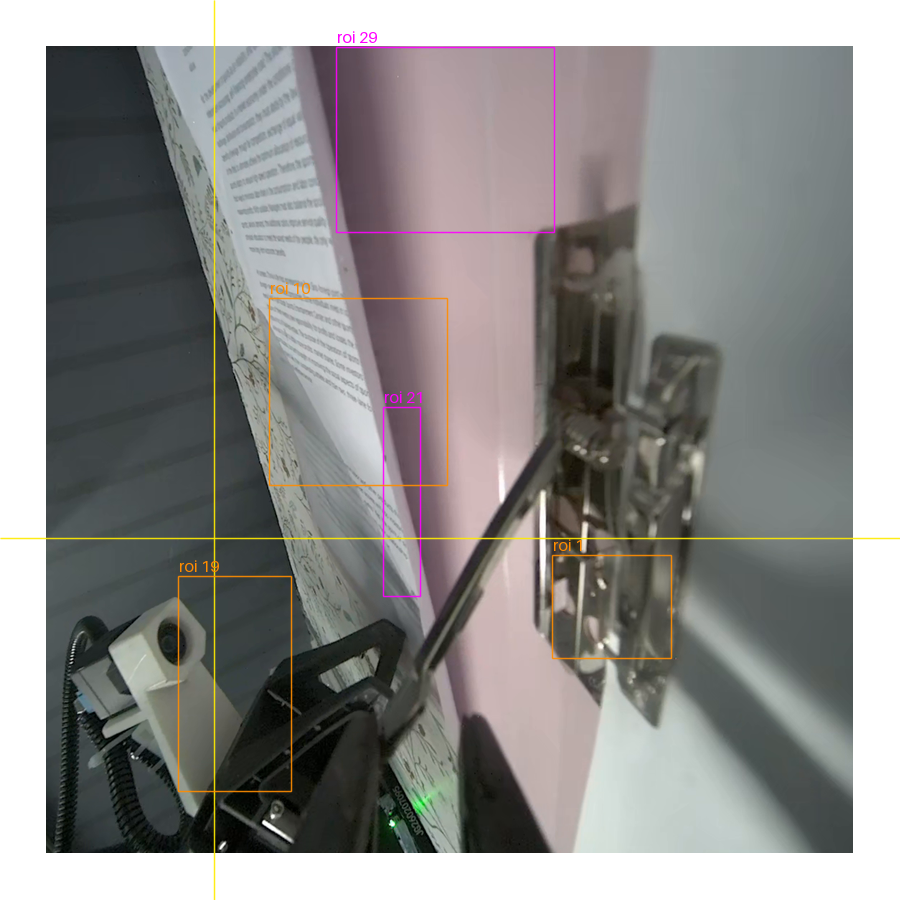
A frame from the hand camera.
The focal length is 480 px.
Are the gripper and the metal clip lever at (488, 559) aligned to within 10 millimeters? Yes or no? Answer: No
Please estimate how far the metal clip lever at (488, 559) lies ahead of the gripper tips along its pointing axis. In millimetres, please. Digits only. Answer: 12
